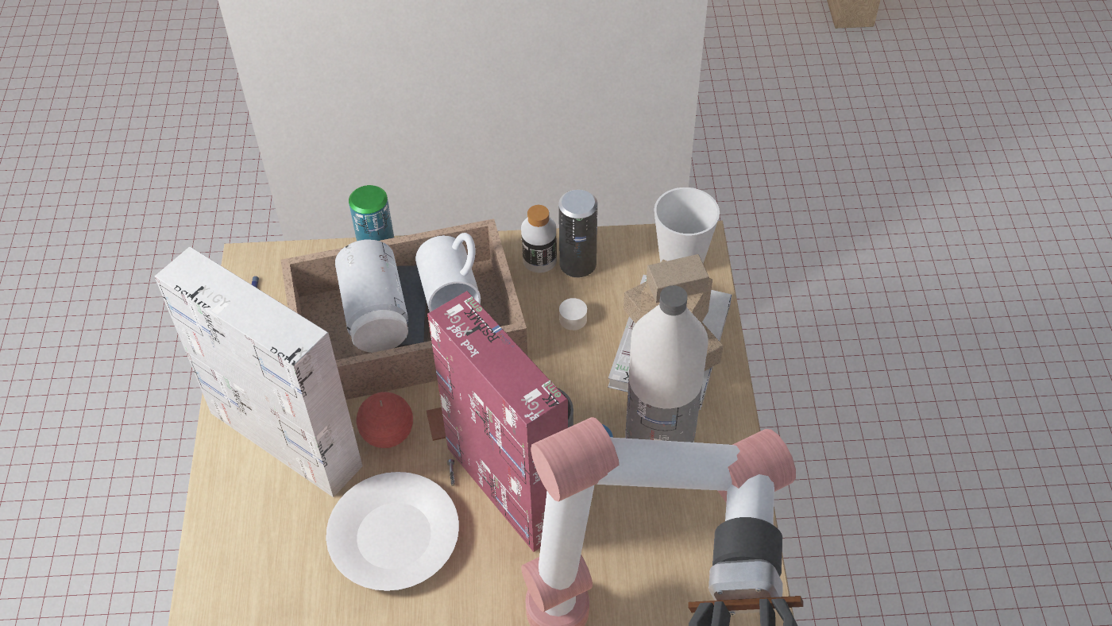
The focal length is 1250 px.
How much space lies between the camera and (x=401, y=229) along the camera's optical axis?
7.711 feet

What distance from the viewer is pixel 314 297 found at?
177.3 centimetres

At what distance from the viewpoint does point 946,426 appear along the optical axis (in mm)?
2621

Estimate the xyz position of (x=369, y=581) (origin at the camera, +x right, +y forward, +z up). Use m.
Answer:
(-0.221, 1.489, -0.318)

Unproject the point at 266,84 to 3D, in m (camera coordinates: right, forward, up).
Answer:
(-0.475, 2.057, 0.374)

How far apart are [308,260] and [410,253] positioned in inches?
5.55

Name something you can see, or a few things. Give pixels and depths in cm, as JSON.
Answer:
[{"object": "can", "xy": [577, 233], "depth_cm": 171.3}]

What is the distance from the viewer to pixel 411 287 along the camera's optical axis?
1725mm

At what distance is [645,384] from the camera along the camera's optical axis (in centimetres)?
144.5

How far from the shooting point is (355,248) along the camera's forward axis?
1.669 meters

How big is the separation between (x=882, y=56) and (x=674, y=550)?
2.179 m

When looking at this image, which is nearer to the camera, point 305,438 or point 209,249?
point 305,438

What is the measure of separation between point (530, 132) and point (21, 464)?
51.16 inches

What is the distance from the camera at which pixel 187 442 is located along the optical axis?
2620 millimetres

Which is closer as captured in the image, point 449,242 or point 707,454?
point 707,454

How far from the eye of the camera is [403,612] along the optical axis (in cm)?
148.2

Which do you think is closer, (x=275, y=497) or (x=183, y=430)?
(x=275, y=497)

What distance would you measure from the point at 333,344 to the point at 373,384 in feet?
0.344
